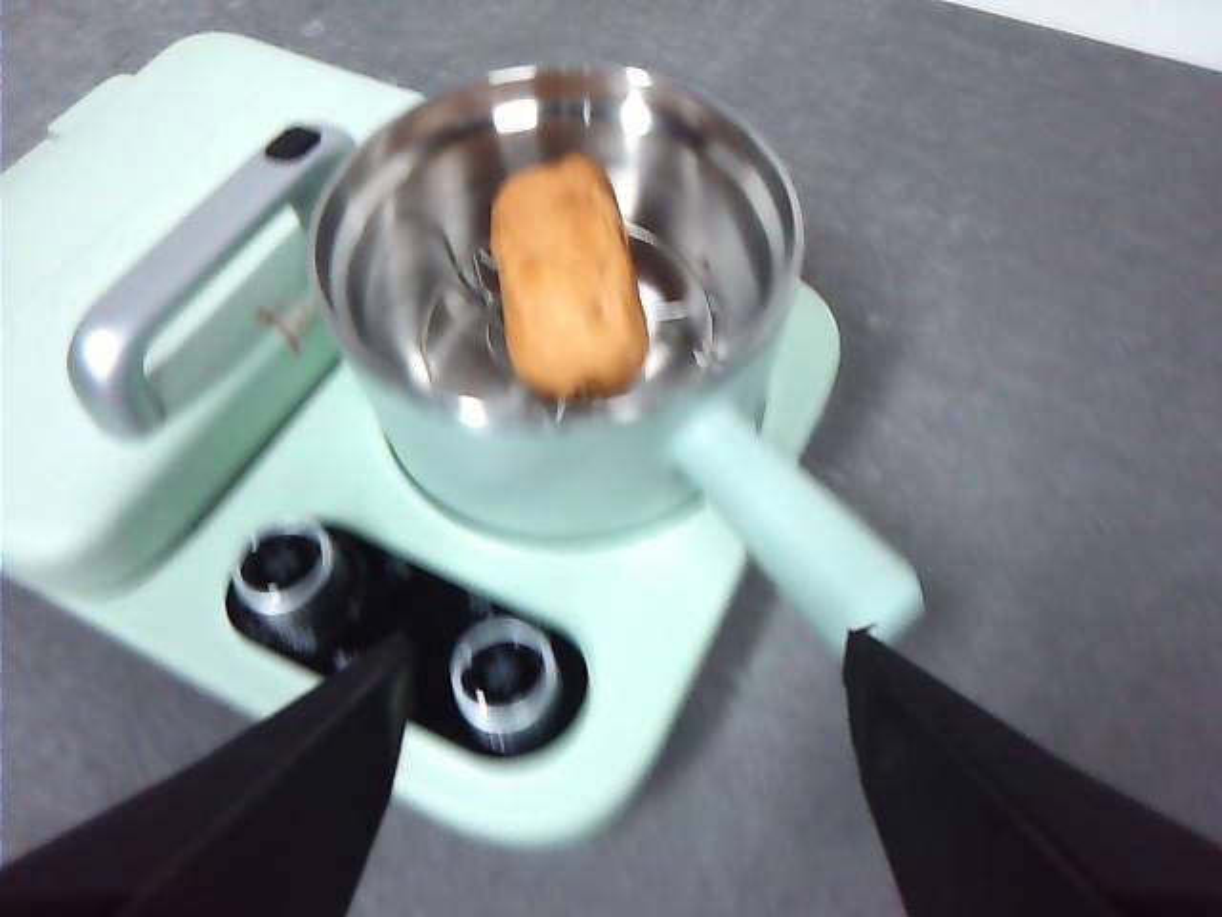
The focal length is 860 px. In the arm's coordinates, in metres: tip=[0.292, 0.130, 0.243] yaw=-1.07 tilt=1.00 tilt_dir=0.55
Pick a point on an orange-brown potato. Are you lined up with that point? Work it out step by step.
Orange-brown potato: pixel (566, 276)
Spot straight below the gripper: (666, 911)
Offset right in the image ≈ -0.024 m
Offset up in the image ≈ 0.156 m
Image right, in the arm's axes = (cos(yaw), sin(yaw)) = (cos(-1.07), sin(-1.07)) = (0.480, -0.877)
Image up, in the arm's axes = (-sin(yaw), cos(yaw)) = (0.877, 0.480)
Move = offset right × image right + offset up × image up = -0.024 × (0.480, -0.877) + 0.156 × (0.877, 0.480) = (0.125, 0.096) m
Goal = tip + move = (0.292, 0.130) + (0.125, 0.096) = (0.417, 0.226) m
Distance to move = √(0.125² + 0.096²) = 0.158 m
Lined up (within 0.02 m)? 0.158 ≥ 0.02, so no
